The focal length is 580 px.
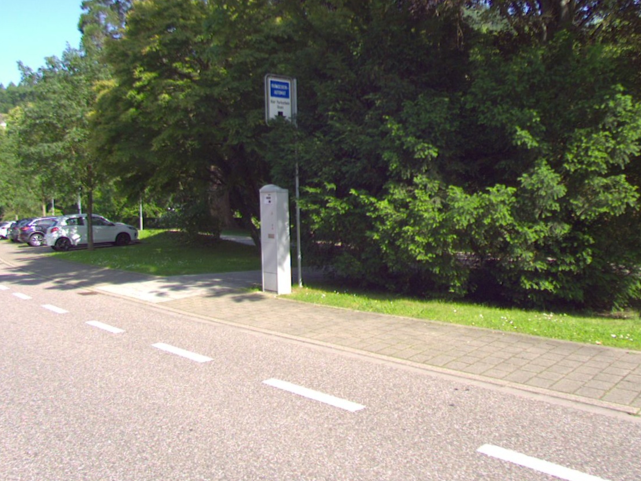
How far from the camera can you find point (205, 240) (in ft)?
84.3

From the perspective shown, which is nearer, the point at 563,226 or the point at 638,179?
the point at 563,226

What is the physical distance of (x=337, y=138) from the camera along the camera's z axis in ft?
32.0

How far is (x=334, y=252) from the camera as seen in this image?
431 inches

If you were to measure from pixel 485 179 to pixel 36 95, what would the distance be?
19.6m

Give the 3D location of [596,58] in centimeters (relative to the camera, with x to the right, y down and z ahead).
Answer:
(341, -217, 685)

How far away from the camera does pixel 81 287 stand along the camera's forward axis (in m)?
12.3

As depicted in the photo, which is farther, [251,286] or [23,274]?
[23,274]

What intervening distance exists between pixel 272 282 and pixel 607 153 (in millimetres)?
6859

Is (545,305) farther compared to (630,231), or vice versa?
(545,305)

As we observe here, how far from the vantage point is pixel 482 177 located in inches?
350

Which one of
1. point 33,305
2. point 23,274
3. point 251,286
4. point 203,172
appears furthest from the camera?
point 203,172

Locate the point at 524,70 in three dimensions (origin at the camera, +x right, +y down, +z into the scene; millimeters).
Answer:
(2743, -2221, 7511)

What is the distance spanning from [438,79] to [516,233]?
3003 millimetres

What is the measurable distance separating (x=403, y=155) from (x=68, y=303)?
618cm

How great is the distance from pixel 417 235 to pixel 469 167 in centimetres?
141

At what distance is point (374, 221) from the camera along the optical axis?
28.4ft

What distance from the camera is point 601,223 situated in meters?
8.78

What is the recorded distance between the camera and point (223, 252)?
876 inches

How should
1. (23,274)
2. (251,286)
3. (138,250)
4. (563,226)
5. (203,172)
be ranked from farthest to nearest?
(138,250)
(203,172)
(23,274)
(251,286)
(563,226)

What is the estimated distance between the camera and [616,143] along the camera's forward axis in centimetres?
695

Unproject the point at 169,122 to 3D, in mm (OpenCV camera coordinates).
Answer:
(-3734, -2856, 14342)

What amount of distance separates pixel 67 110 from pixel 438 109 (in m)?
16.6
